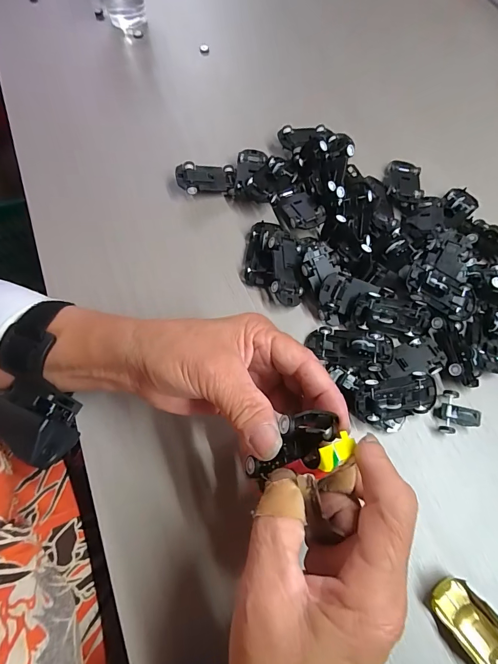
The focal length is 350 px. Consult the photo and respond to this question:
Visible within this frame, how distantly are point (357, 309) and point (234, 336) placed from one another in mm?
124

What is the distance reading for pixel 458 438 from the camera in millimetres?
267

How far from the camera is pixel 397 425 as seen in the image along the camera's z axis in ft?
0.865

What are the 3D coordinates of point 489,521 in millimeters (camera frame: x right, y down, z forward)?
(167, 132, 246)

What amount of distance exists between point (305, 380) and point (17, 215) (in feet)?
2.638

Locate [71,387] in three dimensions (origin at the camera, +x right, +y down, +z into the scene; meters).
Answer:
(-0.121, 0.038, 0.242)

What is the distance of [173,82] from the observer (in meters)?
0.399

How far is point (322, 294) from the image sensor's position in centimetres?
28.2

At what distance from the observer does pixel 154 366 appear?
19.4 centimetres

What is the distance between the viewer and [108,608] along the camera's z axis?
261 millimetres

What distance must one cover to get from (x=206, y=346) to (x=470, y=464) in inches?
8.57

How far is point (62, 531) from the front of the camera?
26.3 centimetres

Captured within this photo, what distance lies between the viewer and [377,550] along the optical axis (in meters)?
0.140

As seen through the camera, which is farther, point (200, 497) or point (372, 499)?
point (200, 497)

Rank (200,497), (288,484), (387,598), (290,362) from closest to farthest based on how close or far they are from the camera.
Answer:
(387,598), (288,484), (290,362), (200,497)

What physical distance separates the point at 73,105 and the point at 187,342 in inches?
15.11

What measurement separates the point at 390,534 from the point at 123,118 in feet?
1.478

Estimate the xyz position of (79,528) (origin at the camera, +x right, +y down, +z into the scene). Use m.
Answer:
(-0.129, 0.150, 0.270)

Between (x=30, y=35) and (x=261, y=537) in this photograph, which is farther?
(x=30, y=35)

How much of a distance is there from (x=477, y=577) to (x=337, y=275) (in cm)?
22.5

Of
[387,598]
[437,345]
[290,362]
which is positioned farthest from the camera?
[437,345]

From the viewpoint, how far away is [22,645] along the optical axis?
0.567 feet

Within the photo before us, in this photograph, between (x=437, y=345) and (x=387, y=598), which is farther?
(x=437, y=345)
